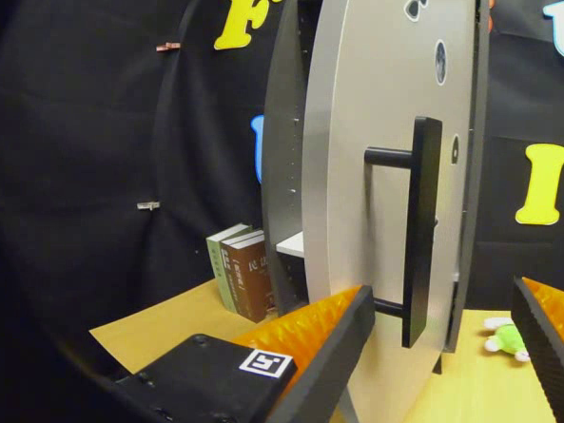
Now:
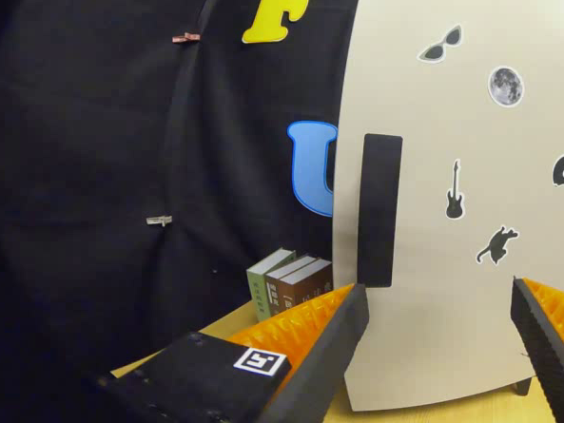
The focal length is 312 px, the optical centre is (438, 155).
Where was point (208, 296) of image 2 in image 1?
[186, 269]
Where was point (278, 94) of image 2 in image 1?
[243, 93]
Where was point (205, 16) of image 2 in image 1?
[184, 27]
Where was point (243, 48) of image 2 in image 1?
[216, 53]
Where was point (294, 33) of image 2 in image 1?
[256, 39]
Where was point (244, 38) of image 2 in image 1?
[216, 45]
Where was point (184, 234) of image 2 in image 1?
[169, 217]
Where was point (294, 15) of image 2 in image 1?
[256, 23]
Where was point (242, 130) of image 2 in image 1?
[215, 125]
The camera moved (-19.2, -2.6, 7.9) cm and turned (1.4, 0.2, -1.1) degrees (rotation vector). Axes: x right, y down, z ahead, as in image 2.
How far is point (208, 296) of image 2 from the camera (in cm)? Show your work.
Same point in image 1: (186, 269)
Lens distortion: too large to triangulate
Estimated depth ≈ 81.2 cm
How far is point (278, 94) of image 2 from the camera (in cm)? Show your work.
Same point in image 1: (243, 93)
Lens distortion: too large to triangulate
Estimated depth ≈ 83.7 cm
